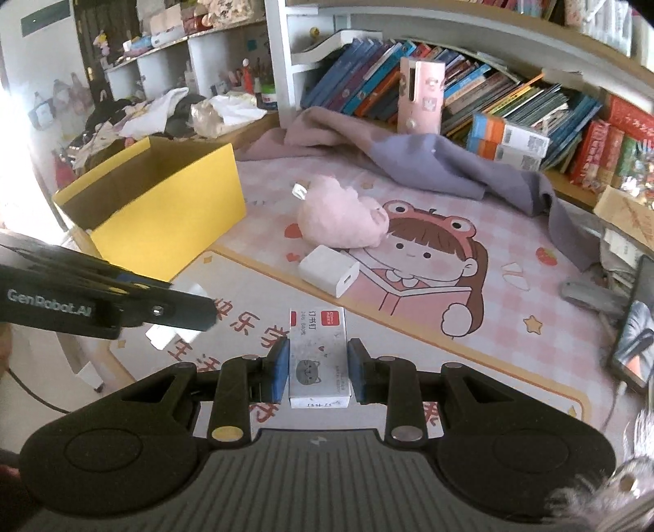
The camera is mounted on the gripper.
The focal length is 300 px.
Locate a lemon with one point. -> can't see any lemon
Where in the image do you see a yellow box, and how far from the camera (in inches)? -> [164, 213], 12.5 inches
